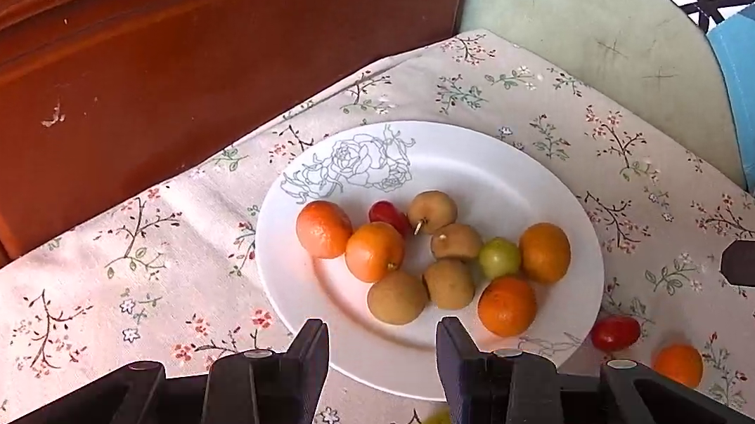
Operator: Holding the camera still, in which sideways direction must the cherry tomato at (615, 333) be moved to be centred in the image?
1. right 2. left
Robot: 2
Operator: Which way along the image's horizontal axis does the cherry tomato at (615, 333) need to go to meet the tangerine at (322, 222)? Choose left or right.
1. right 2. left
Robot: 2
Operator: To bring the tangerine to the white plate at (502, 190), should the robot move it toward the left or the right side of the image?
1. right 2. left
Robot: 1
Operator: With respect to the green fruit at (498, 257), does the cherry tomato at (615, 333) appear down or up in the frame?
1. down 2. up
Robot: 1
